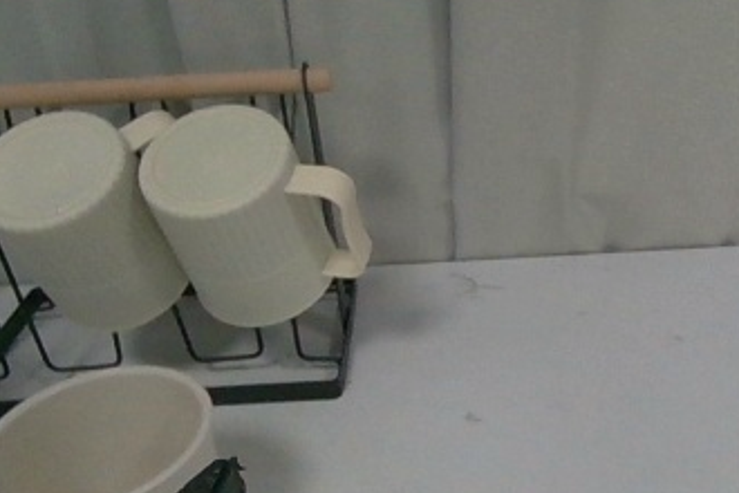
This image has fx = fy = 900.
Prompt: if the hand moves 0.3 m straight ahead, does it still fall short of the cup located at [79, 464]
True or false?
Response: false

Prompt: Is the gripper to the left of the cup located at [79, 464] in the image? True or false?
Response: false

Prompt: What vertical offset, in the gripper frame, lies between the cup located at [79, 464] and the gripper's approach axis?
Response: Jog 0.212 m down.

